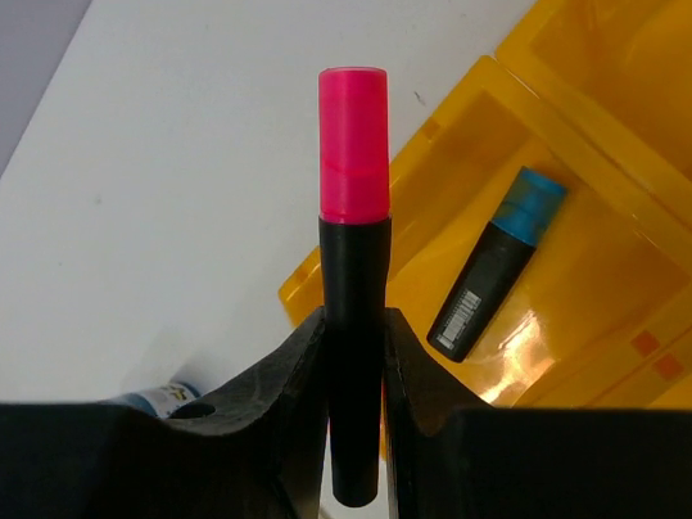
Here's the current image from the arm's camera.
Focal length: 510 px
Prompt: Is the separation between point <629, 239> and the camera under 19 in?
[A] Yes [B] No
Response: A

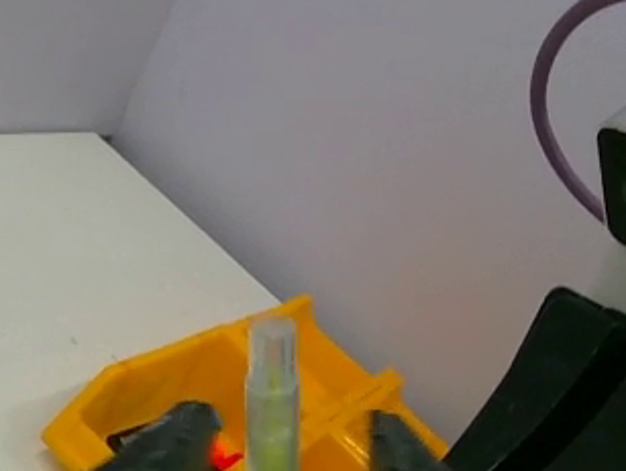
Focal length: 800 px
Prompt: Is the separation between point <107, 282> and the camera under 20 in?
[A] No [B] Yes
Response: A

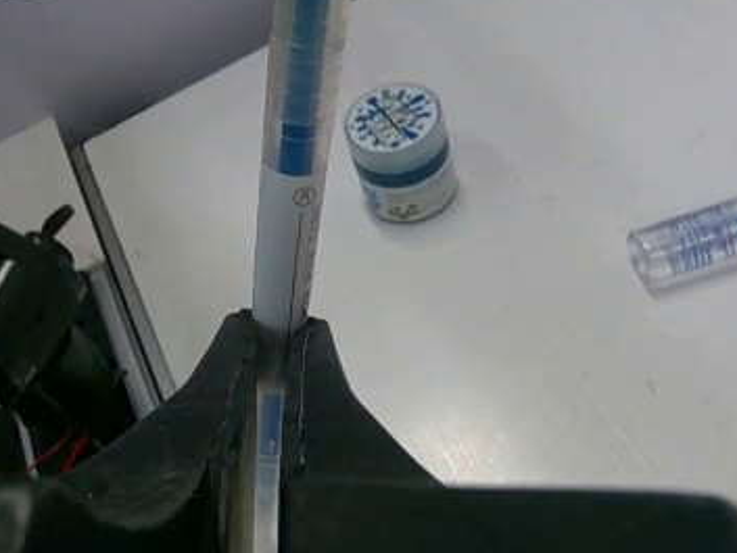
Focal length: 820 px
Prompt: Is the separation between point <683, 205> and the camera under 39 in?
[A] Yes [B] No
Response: A

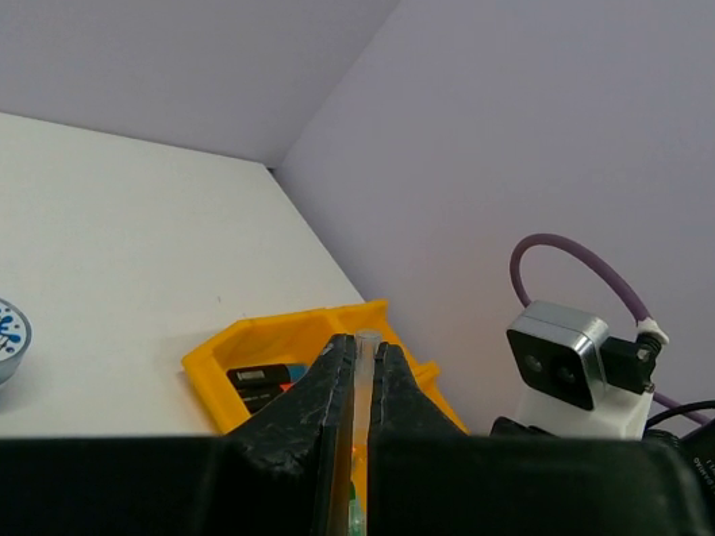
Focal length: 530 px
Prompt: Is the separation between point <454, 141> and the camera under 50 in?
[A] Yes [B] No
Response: A

